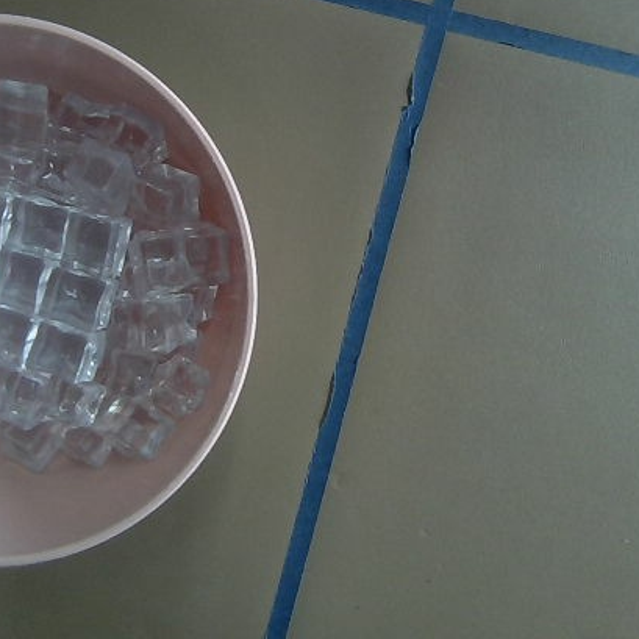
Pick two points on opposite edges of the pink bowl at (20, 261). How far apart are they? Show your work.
Real size ≈ 20.0 cm
Edges: (20, 17), (20, 563)
Size in pixels = 563 − 17 = 546 px
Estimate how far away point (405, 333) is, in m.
0.35
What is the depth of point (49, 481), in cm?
31.6
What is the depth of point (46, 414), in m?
0.31
